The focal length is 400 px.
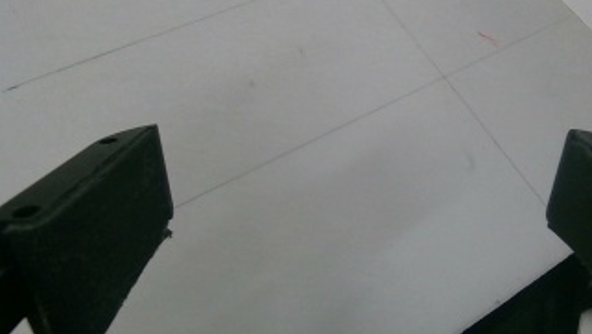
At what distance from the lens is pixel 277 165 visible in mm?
188

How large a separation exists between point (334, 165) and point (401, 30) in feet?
0.306

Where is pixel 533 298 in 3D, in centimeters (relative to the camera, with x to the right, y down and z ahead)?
(10.6, 5.8, 16.7)

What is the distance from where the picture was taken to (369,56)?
21.5 cm

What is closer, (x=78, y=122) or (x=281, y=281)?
(x=281, y=281)

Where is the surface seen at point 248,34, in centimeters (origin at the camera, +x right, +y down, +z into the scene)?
(-2.5, -7.1, 21.9)

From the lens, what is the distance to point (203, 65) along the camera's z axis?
210 mm

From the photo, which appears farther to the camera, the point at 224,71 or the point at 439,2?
the point at 439,2

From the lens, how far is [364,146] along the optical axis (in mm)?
193

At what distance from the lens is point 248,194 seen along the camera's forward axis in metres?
0.182

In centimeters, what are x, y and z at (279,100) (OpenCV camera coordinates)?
(-0.8, -3.3, 20.2)

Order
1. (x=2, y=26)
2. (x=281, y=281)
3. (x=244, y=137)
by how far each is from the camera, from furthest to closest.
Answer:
(x=2, y=26), (x=244, y=137), (x=281, y=281)

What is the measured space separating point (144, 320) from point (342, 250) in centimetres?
8.3

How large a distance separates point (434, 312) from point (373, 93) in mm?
110

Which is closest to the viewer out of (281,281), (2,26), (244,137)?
(281,281)

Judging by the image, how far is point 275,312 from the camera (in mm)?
161

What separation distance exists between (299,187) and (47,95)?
0.420 ft

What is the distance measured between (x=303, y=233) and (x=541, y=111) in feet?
0.472

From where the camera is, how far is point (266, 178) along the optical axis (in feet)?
0.606

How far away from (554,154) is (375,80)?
0.100 metres

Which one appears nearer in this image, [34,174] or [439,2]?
[34,174]

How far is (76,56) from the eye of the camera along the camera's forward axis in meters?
0.210

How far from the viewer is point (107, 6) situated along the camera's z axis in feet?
0.735
